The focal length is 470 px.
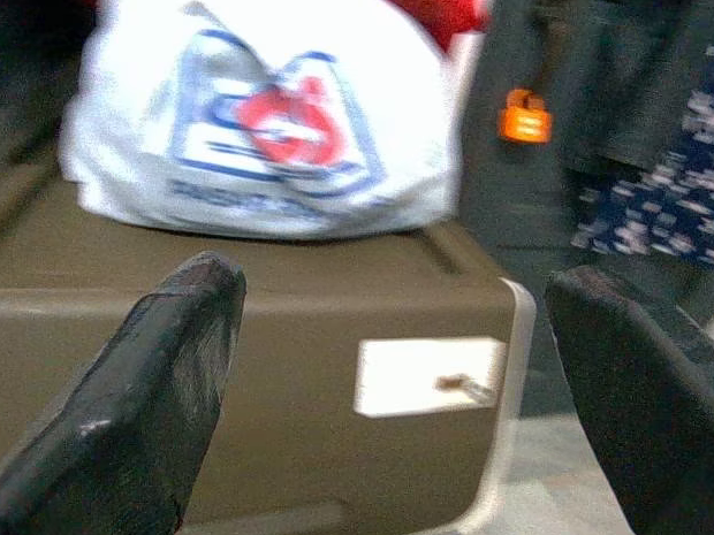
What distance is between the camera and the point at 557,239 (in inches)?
34.96

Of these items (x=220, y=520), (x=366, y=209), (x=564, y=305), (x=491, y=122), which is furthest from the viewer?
(x=491, y=122)

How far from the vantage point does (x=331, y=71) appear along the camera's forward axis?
32.8cm

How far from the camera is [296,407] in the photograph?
29.7 centimetres

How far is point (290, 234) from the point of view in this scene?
36.4 centimetres

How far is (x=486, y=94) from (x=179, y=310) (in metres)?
0.738

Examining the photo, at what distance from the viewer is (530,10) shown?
0.661 metres

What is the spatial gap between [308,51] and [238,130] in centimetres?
7.3

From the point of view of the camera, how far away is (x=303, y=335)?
11.24 inches

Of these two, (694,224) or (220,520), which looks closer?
(220,520)

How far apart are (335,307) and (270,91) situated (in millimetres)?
156

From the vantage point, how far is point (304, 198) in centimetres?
34.4

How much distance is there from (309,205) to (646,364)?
29.9cm

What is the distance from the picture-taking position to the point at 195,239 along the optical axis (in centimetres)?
34.7

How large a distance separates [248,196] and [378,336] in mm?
138

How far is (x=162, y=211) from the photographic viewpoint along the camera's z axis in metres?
0.333

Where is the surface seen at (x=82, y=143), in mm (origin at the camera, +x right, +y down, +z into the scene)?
(-194, -88, 328)

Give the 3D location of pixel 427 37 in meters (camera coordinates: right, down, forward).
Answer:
(0.066, -0.214, 0.429)

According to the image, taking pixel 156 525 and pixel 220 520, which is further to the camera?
pixel 220 520

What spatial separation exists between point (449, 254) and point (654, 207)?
0.652 meters

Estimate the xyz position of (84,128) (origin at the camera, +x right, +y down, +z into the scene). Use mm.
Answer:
(-190, -97, 323)

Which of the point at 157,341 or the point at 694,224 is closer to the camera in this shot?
the point at 157,341

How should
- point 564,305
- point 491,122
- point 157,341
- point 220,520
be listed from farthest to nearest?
1. point 491,122
2. point 220,520
3. point 564,305
4. point 157,341
